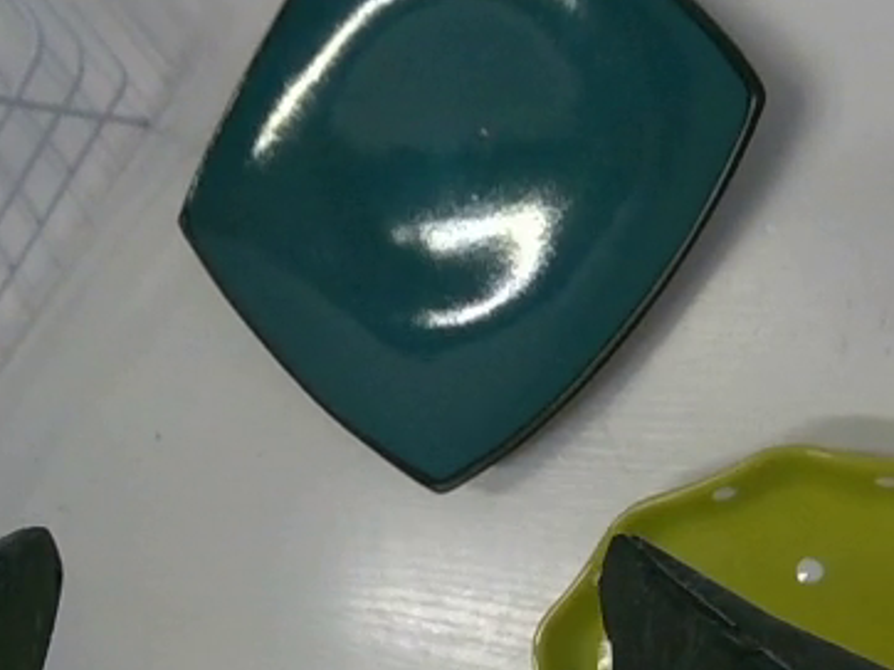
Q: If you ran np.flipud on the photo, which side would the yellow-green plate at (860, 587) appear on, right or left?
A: right
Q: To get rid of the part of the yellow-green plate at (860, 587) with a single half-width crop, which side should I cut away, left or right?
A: right
